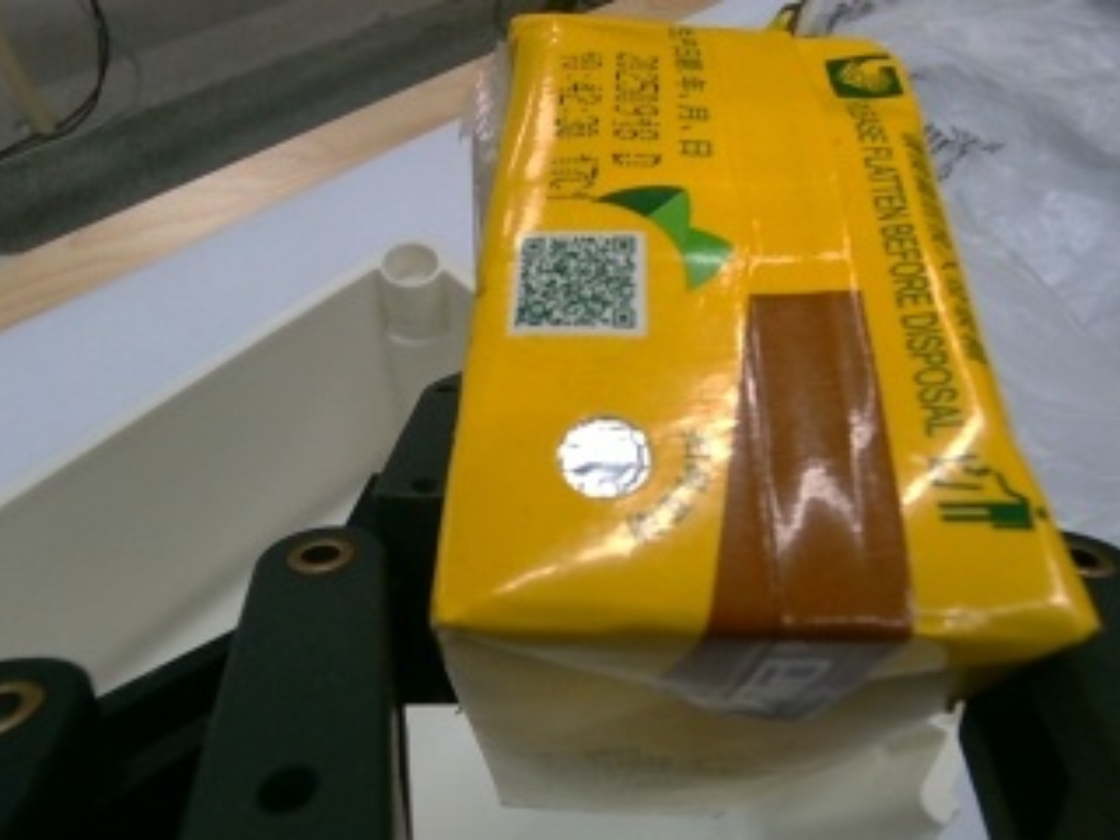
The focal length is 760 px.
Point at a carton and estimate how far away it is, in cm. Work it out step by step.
Location: (740, 351)
Edge pixels: (460, 400), (1021, 453)
Size in pixels = √((1021 - 460)² + (453 - 400)²) = 563 px
True size ≈ 4.9 cm
Distance = focal length · true size / size in pixels = 760 · 4.9 / 563 = 6.6 cm
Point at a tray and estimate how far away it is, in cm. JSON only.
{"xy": [127, 526], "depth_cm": 19.9}
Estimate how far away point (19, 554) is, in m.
0.178
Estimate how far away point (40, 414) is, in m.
0.271
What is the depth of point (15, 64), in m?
1.280
